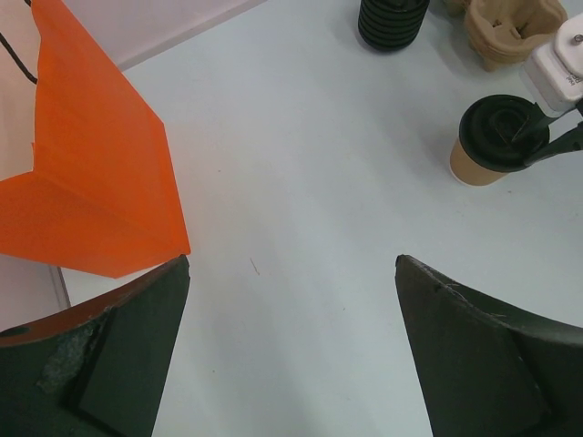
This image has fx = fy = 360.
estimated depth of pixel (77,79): 293 millimetres.
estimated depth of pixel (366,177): 474 millimetres.
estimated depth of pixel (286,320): 434 millimetres.
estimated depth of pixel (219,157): 503 millimetres.
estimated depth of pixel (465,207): 450 millimetres.
